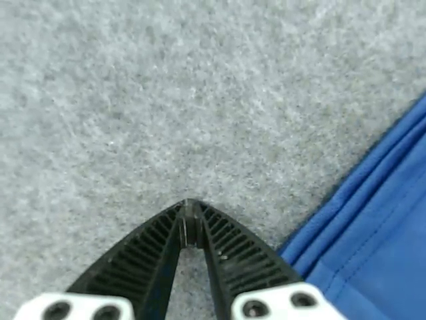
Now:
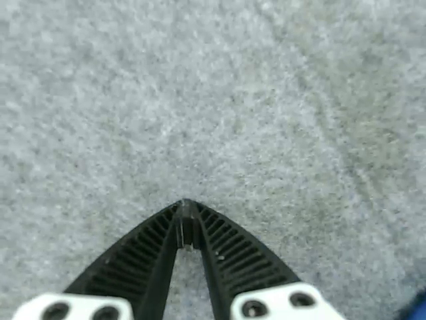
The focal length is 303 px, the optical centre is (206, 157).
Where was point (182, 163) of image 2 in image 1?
[332, 51]
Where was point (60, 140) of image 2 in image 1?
[210, 13]
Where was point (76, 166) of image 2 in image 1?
[221, 44]
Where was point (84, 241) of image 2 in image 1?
[213, 131]
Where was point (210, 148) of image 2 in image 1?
[364, 36]
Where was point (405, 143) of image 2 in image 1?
out of view
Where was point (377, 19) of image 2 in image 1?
out of view
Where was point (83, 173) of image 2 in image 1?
[226, 53]
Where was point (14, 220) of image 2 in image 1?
[144, 100]
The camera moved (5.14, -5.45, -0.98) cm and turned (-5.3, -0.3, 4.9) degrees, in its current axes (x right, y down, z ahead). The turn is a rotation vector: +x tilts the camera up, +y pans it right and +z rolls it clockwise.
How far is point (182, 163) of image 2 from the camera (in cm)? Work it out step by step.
Same point in image 1: (332, 51)
Lens distortion: small
Without the rotation = (332, 51) rotated by (5.3, 0.3, -4.9) degrees = (328, 7)
Shift in y = 7 - 163 = -156 px
Pixels from centre = 7 - 157 = -150 px
Depth = (focal length * move down - pixels from centre * move ahead) / shift = (303 * (-5.45) - (-150) * (-0.98)) / (-156) = (-1651.35 - 147) / (-156) = -1798.35 / (-156) = 11.5 cm
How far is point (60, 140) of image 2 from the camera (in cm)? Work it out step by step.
Same point in image 1: (210, 13)
Lens distortion: small
Without the rotation = (210, 13) rotated by (5.3, 0.3, -4.9) degrees = (198, -23)
Shift in y = -23 - 140 = -163 px
Pixels from centre = -23 - 157 = -180 px
Depth = (focal length * move down - pixels from centre * move ahead) / shift = (303 * (-5.45) - (-180) * (-0.98)) / (-163) = (-1651.35 - 176.4) / (-163) = -1827.75 / (-163) = 11.2 cm
